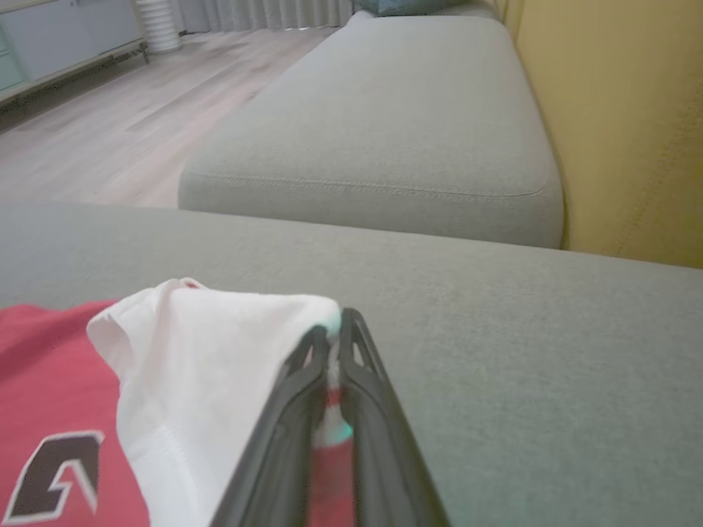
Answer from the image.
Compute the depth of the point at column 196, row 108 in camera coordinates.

1821 mm.

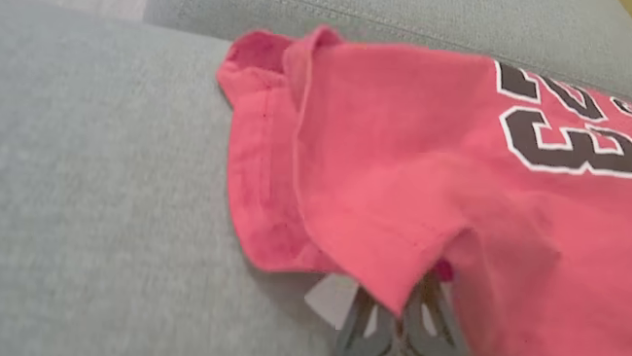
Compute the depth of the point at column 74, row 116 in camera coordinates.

194 mm.

